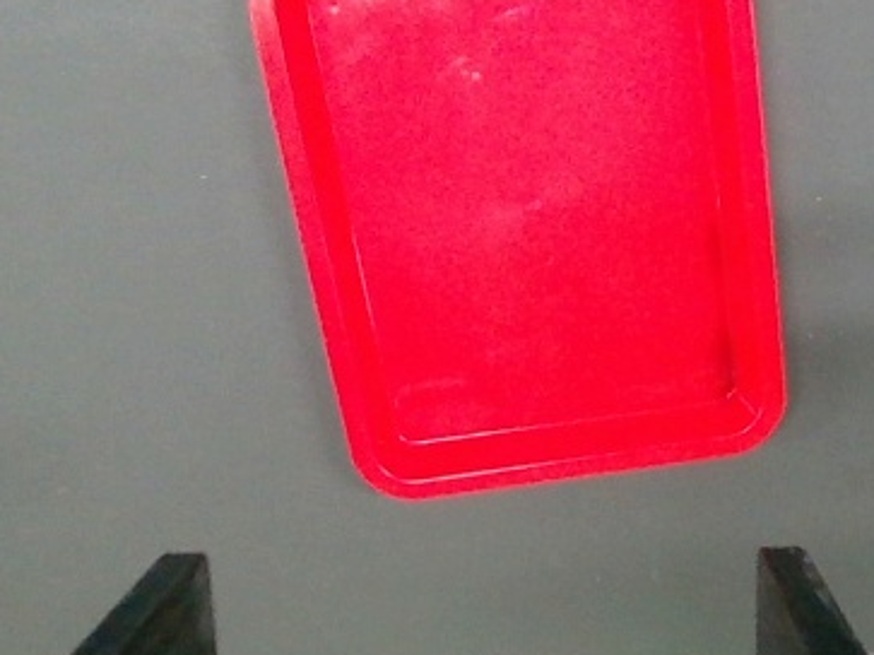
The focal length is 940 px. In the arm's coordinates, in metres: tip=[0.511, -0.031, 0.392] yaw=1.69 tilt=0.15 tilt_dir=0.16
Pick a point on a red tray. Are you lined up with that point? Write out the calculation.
Red tray: pixel (528, 186)
Going straight down, the gripper lands at: (524, 201)
Offset right in the image ≈ 0.002 m
Offset up in the image ≈ 0.009 m
Image right, in the arm's axes = (cos(yaw), sin(yaw)) = (cos(1.69), sin(1.69)) = (-0.119, 0.993)
Image up, in the arm's axes = (-sin(yaw), cos(yaw)) = (-0.993, -0.119)
Move = offset right × image right + offset up × image up = 0.002 × (-0.119, 0.993) + 0.009 × (-0.993, -0.119) = (-0.009, 0.001) m
New position = tip + move = (0.511, -0.031) + (-0.009, 0.001) = (0.502, -0.030) m
Distance to move = √((-0.009)² + 0.001²) = 0.009 m
Lined up (within 0.02 m)? 0.009 < 0.02, so yes
